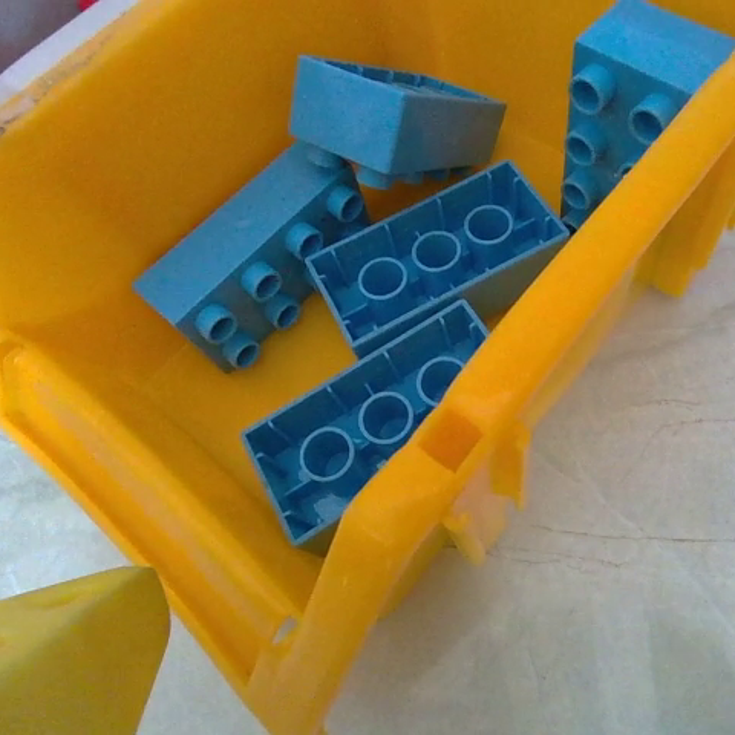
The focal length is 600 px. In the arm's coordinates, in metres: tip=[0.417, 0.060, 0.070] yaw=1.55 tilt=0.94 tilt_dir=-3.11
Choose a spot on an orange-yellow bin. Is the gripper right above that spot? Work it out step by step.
Orange-yellow bin: pixel (112, 169)
Going straight down, the gripper lands at: (484, 625)
Error right in the image ≈ -0.078 m
Error up in the image ≈ 0.092 m
Image right, in the arm's axes = (cos(yaw), sin(yaw)) = (cos(1.55), sin(1.55)) = (0.021, 1.000)
Image up, in the arm's axes = (-sin(yaw), cos(yaw)) = (-1.000, 0.021)
Move = error right × image right + error up × image up = -0.078 × (0.021, 1.000) + 0.092 × (-1.000, 0.021) = (-0.094, -0.076) m
New position = tip + move = (0.417, 0.060) + (-0.094, -0.076) = (0.323, -0.016) m
Length of the move = √((-0.094)² + (-0.076)²) = 0.121 m
Lined up (within 0.02 m)? 0.121 ≥ 0.02, so no
